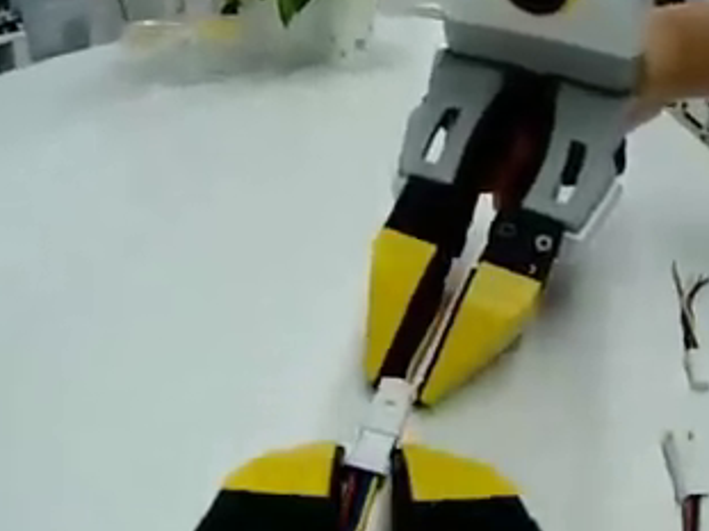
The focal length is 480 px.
Input: Camera distance of the spot at pixel (315, 304)?
(1) 41 cm
(2) 88 cm
(3) 9 cm
(4) 19 cm
Output: 4
Input: What's the camera depth reading for the spot at pixel (687, 62)?
(1) 5 cm
(2) 9 cm
(3) 19 cm
Output: 3
Input: the spot at pixel (559, 411) vs the spot at pixel (304, 23), which is further away
(1) the spot at pixel (559, 411)
(2) the spot at pixel (304, 23)
Output: 2
Input: The spot at pixel (352, 324) further away than the spot at pixel (598, 10)?
(1) Yes
(2) No
Output: 1
Input: In this picture, how far from the camera is the spot at pixel (602, 133)?
(1) 15 cm
(2) 32 cm
Output: 1
